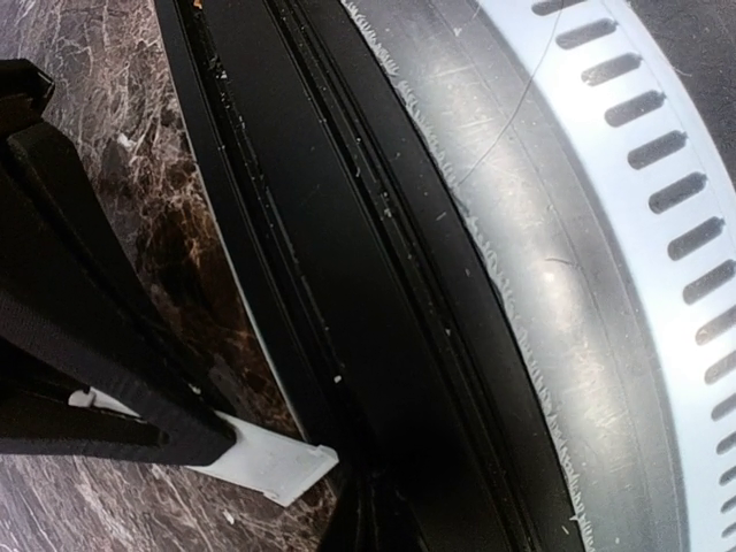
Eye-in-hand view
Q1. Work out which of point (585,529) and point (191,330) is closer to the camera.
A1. point (585,529)

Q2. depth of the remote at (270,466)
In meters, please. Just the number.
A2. 0.091

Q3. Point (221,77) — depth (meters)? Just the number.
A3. 0.103

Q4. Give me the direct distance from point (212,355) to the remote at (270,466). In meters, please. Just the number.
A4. 0.036

